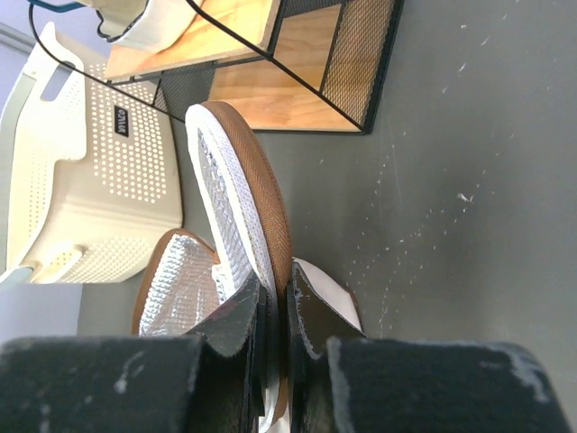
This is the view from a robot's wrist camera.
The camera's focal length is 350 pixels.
1. How far does the camera sit from the lid at (236, 185)? Roughly is fine. Say it as you would aloud.
One hundred nineteen millimetres.
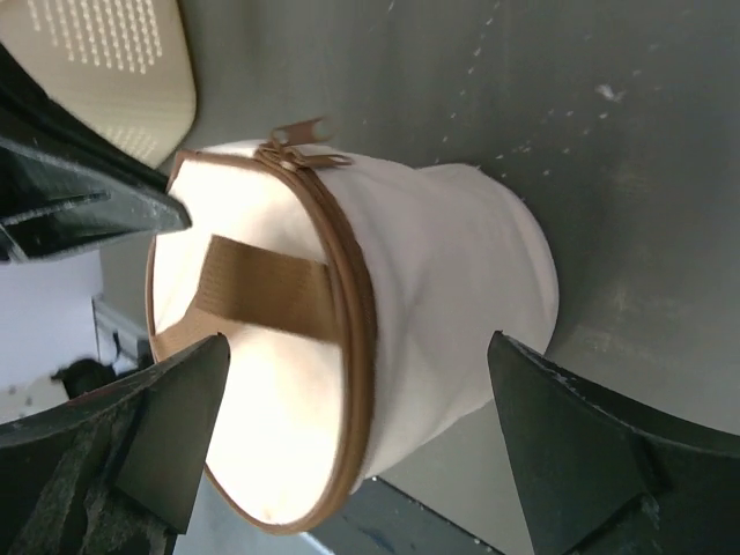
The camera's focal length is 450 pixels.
2. How far does the camera sit from point (565, 313)? Roughly is fine. Say it as you would aloud.
Two hundred sixty-eight millimetres.
